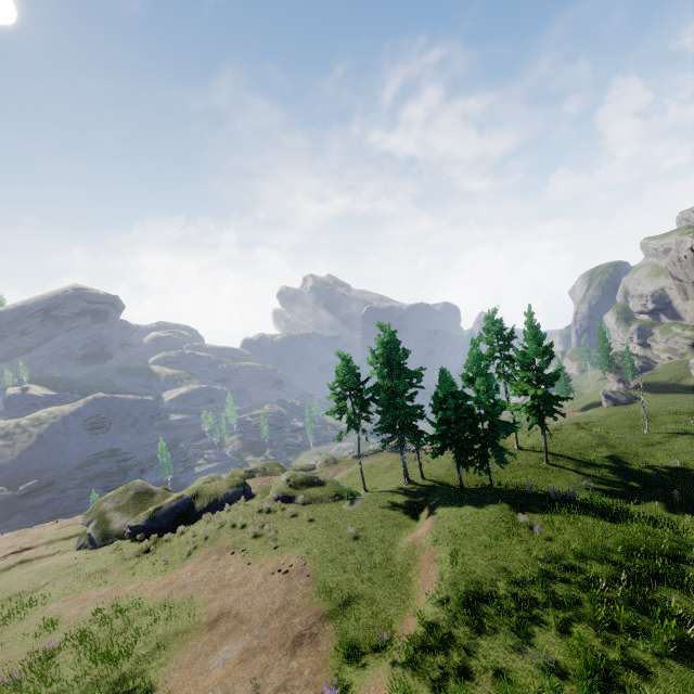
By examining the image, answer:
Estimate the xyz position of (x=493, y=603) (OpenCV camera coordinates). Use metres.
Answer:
(5.91, 10.31, 13.95)

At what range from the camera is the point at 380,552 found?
20766mm

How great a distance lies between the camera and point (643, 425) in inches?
1373

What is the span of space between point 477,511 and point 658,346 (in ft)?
283

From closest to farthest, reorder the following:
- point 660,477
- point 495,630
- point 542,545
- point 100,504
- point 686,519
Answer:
point 495,630, point 542,545, point 686,519, point 660,477, point 100,504

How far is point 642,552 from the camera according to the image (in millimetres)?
14898

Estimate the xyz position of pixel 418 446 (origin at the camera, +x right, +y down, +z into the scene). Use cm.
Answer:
(560, 782, 2734)

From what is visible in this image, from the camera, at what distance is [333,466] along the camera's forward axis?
211 feet

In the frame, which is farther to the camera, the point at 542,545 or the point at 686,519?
the point at 686,519

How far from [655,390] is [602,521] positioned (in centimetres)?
6747

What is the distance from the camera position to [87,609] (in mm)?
22797

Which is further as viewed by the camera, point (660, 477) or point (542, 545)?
point (660, 477)

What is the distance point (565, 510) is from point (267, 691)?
16.2m

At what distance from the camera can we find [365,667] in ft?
44.6

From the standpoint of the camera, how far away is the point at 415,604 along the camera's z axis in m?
16.2

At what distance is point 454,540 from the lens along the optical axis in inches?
721

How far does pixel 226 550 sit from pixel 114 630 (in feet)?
23.6

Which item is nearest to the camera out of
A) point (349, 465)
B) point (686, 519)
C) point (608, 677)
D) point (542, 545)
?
point (608, 677)

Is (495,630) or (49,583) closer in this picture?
(495,630)

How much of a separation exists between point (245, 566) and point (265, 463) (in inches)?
1673

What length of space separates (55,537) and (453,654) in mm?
57538

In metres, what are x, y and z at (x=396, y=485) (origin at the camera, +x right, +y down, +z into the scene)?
(4.27, 11.97, 30.03)

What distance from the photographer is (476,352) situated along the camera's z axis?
24.3 metres
